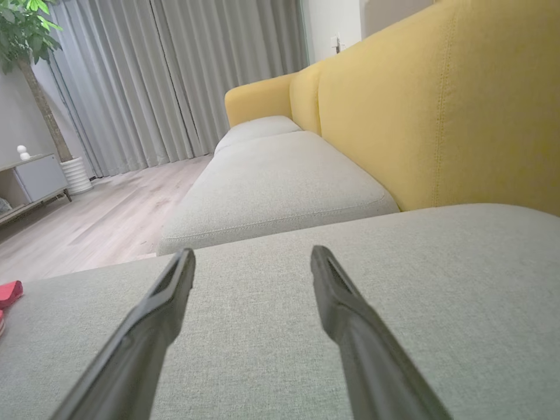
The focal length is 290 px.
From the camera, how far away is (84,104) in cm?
335.9

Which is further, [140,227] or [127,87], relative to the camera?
[127,87]

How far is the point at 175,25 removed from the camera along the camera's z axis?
3.19 metres

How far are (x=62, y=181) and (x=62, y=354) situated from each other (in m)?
3.03

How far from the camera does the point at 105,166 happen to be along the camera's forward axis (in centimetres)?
361.6

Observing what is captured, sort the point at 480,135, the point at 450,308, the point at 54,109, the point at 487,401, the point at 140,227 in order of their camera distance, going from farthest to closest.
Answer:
the point at 54,109 > the point at 140,227 > the point at 480,135 > the point at 450,308 > the point at 487,401

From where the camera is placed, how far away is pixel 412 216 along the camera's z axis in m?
0.46

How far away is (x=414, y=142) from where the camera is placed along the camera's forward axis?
598 mm

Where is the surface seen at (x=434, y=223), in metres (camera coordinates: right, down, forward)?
(0.212, 0.020, 0.417)

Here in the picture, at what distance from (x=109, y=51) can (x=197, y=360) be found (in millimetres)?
4025

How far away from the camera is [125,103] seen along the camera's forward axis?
3.40 m

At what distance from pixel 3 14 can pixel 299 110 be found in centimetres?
264.5

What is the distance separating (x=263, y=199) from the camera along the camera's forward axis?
0.67 metres

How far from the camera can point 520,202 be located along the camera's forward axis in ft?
1.90

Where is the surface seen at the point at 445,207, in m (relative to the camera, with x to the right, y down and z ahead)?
(0.266, -0.003, 0.492)

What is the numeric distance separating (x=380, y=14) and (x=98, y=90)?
3292mm

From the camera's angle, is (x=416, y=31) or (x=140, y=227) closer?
(x=416, y=31)

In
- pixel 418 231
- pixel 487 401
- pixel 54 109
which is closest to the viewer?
pixel 487 401

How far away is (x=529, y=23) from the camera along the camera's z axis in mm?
478

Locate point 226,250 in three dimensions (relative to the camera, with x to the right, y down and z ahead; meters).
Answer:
(-0.083, 0.063, 0.434)

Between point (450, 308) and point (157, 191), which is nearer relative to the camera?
point (450, 308)

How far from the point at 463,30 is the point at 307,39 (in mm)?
3033

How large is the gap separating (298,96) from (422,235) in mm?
1916
